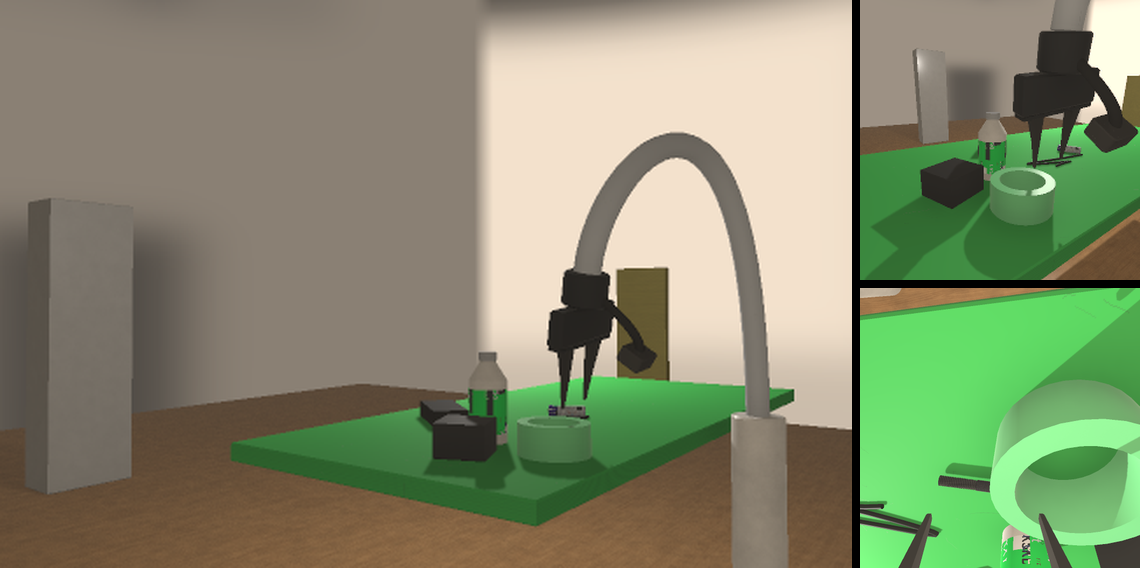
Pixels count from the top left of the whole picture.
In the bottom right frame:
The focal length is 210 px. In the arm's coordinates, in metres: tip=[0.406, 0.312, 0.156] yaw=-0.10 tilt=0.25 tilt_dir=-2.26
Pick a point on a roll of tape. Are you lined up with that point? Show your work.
Roll of tape: pixel (1098, 494)
Where the gripper would land: (996, 440)
Gap right in the image ≈ 0.080 m
Gap up in the image ≈ -0.028 m
Image right, in the arm's axes = (cos(yaw), sin(yaw)) = (cos(-0.10), sin(-0.10)) = (0.995, -0.100)
Image up, in the arm's axes = (-sin(yaw), cos(yaw)) = (0.100, 0.995)
Move = gap right * image right + gap up * image up = 0.080 * (0.995, -0.100) + (-0.028) * (0.100, 0.995) = (0.077, -0.036) m
Goal = tip + move = (0.406, 0.312) + (0.077, -0.036) = (0.483, 0.276) m
Length of the move = sqrt(0.077^2 + (-0.036)^2) = 0.085 m
Lined up (within 0.02 m)? 0.085 >= 0.02, so no
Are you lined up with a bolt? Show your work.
Bolt: pixel (964, 483)
Where the gripper would land: (996, 440)
Gap right in the image ≈ -0.026 m
Gap up in the image ≈ -0.044 m
Image right, in the arm's axes = (cos(yaw), sin(yaw)) = (cos(-0.10), sin(-0.10)) = (0.995, -0.100)
Image up, in the arm's axes = (-sin(yaw), cos(yaw)) = (0.100, 0.995)
Move = gap right * image right + gap up * image up = -0.026 * (0.995, -0.100) + (-0.044) * (0.100, 0.995) = (-0.030, -0.041) m
Goal = tip + move = (0.406, 0.312) + (-0.030, -0.041) = (0.376, 0.271) m
Length of the move = sqrt((-0.030)^2 + (-0.041)^2) = 0.051 m
Lined up (within 0.02 m)? 0.051 >= 0.02, so no
